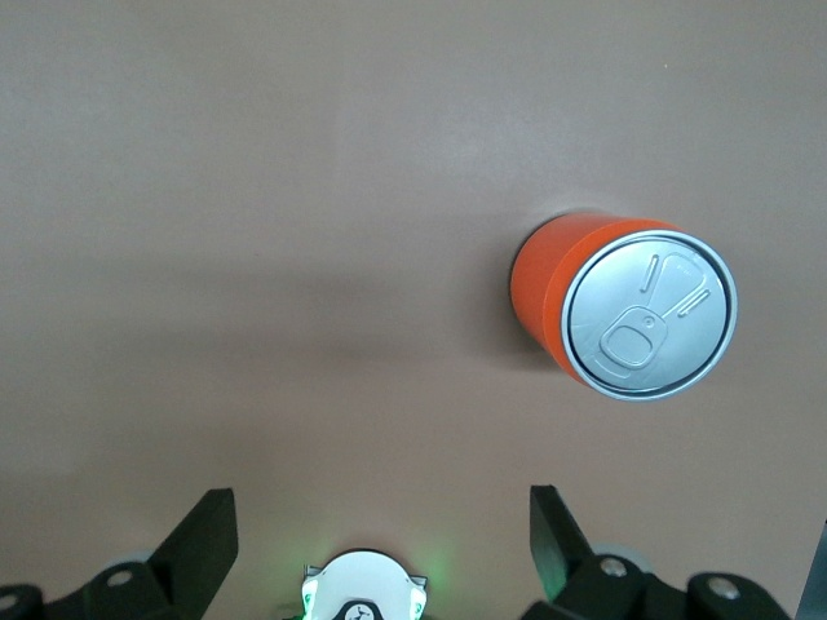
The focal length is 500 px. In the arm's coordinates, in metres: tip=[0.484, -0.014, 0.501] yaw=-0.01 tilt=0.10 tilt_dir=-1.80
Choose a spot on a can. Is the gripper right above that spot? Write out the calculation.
Can: pixel (626, 317)
Where the gripper would land: (412, 276)
Gap right in the image ≈ 0.201 m
Gap up in the image ≈ -0.012 m
Image right, in the arm's axes = (cos(yaw), sin(yaw)) = (cos(-0.01), sin(-0.01)) = (1.000, -0.010)
Image up, in the arm's axes = (-sin(yaw), cos(yaw)) = (0.010, 1.000)
Move = gap right * image right + gap up * image up = 0.201 * (1.000, -0.010) + (-0.012) * (0.010, 1.000) = (0.201, -0.014) m
Target = tip + move = (0.484, -0.014) + (0.201, -0.014) = (0.685, -0.028) m
Length of the move = sqrt(0.201^2 + (-0.014)^2) = 0.201 m
Lined up (within 0.02 m)? 0.201 >= 0.02, so no
